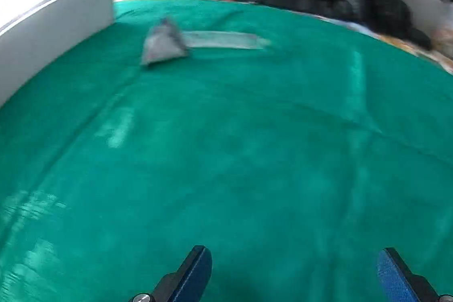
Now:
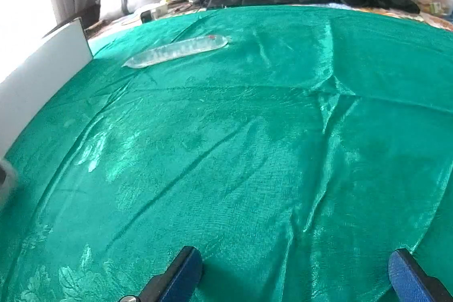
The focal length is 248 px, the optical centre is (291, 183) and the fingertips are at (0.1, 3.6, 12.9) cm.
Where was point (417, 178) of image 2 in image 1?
[423, 219]
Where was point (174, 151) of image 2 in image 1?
[210, 148]
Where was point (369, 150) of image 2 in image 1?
[387, 187]
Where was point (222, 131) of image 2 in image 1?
[260, 140]
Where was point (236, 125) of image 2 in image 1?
[274, 137]
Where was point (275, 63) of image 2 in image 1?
[310, 81]
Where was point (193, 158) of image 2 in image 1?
[230, 162]
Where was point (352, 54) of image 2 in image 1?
[378, 90]
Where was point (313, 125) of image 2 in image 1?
[343, 154]
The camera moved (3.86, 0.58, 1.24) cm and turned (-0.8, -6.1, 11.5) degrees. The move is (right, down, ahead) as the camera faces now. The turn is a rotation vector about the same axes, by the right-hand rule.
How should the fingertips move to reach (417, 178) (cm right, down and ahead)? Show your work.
Same point in image 1: (423, 219)
Lens distortion: too large to triangulate
Estimated depth ≈ 13.9 cm
Right of the camera ≈ 7.8 cm
Down from the camera ≈ -0.3 cm
From the fingertips = (right, down, depth) - fingertips = (7.8, -0.3, 13.9) - (0.1, 3.6, 12.9) = (7.7, -3.9, 1.0) cm
If I closed now, would that point be between the fingertips? no
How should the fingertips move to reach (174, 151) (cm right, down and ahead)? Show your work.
Same point in image 1: (210, 148)
Lens distortion: too large to triangulate
Estimated depth ≈ 15.6 cm
Right of the camera ≈ -8.1 cm
Down from the camera ≈ -2.2 cm
From the fingertips = (right, down, depth) - fingertips = (-8.1, -2.2, 15.6) - (0.1, 3.6, 12.9) = (-8.2, -5.8, 2.7) cm
If I closed now, would that point be between the fingertips? no
